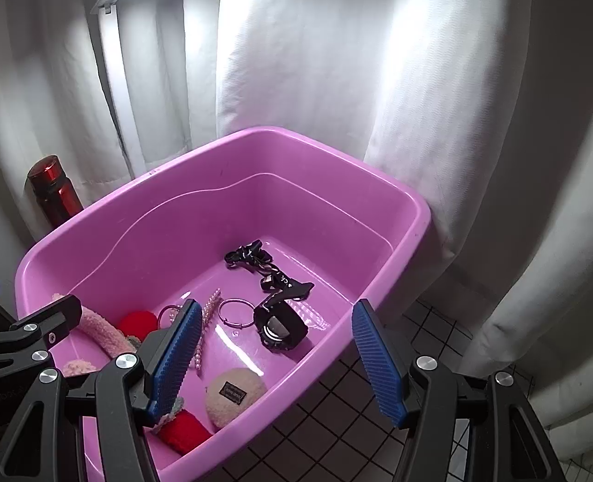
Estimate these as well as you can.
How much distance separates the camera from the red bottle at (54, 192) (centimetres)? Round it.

Estimated at 32 cm.

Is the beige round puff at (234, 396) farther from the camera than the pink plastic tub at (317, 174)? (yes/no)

no

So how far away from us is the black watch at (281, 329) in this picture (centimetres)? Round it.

Approximately 33 cm.

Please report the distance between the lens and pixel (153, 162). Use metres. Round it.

About 0.49 m from the camera.

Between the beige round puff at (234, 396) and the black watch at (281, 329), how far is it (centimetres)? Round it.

About 10 cm apart.

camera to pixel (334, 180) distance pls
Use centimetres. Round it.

The camera is 32 cm from pixel (334, 180).

